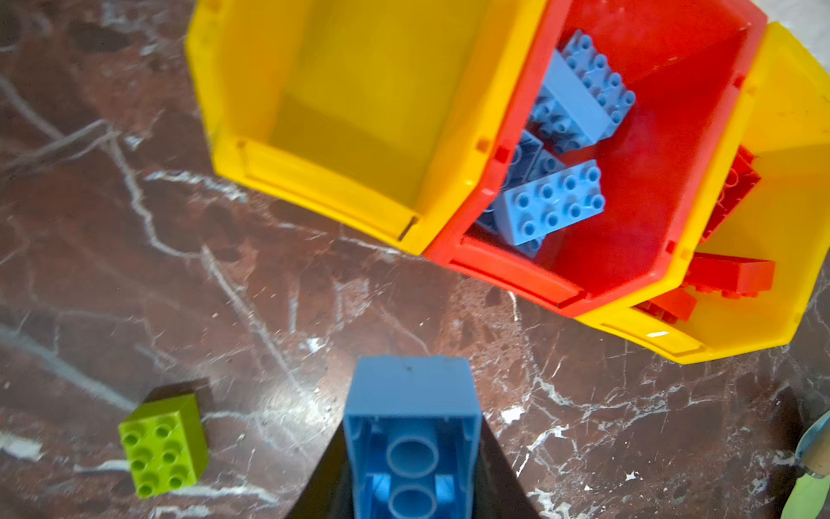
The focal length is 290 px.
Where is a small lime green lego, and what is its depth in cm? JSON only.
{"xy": [162, 435], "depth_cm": 17.7}
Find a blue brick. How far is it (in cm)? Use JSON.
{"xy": [537, 208], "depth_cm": 17.8}
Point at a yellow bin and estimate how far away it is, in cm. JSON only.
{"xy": [352, 96], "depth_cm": 18.7}
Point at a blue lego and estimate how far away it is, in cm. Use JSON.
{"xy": [413, 409], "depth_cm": 6.9}
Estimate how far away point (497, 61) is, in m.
0.135
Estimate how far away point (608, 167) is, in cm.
21.4
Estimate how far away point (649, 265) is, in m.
0.163
